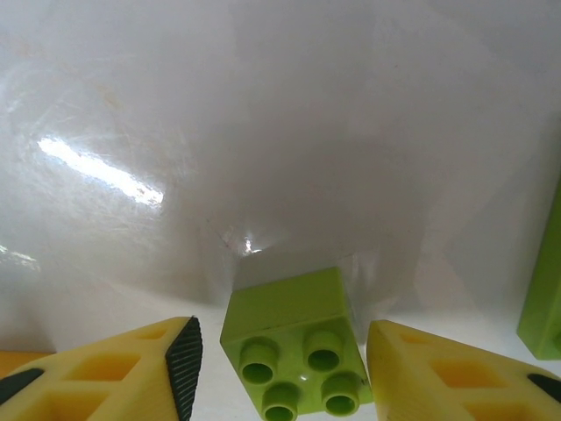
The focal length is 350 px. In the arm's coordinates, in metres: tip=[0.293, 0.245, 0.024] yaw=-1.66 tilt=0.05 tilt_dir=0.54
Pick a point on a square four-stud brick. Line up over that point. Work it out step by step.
Square four-stud brick: pixel (298, 350)
Going straight down, the gripper lands at: (283, 333)
Gap right in the image ≈ 0.004 m
Gap up in the image ≈ 0.005 m (measured parallel to the ground, though from here the point appears below the landing spot)
Image right, in the arm's axes = (cos(yaw), sin(yaw)) = (cos(-1.66), sin(-1.66)) = (-0.089, -0.996)
Image up, in the arm's axes = (-sin(yaw), cos(yaw)) = (0.996, -0.089)
Move = gap right × image right + gap up × image up = 0.004 × (-0.089, -0.996) + 0.005 × (0.996, -0.089) = (0.005, -0.004) m
Goal = tip + move = (0.293, 0.245) + (0.005, -0.004) = (0.298, 0.241) m
Length of the move = √(0.005² + (-0.004)²) = 0.006 m
Lined up already (within 0.02 m)? 0.006 < 0.02, so yes
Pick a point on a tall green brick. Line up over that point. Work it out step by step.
Tall green brick: pixel (545, 290)
Going straight down, the gripper lands at: (283, 333)
Gap right in the image ≈ 0.068 m
Gap up in the image ≈ 0.014 m
Image right, in the arm's axes = (cos(yaw), sin(yaw)) = (cos(-1.66), sin(-1.66)) = (-0.089, -0.996)
Image up, in the arm's axes = (-sin(yaw), cos(yaw)) = (0.996, -0.089)
Move = gap right × image right + gap up × image up = 0.068 × (-0.089, -0.996) + 0.014 × (0.996, -0.089) = (0.008, -0.069) m
Goal = tip + move = (0.293, 0.245) + (0.008, -0.069) = (0.301, 0.176) m
Length of the move = √(0.008² + (-0.069)²) = 0.069 m
Lined up already (within 0.02 m)? 0.069 ≥ 0.02, so no
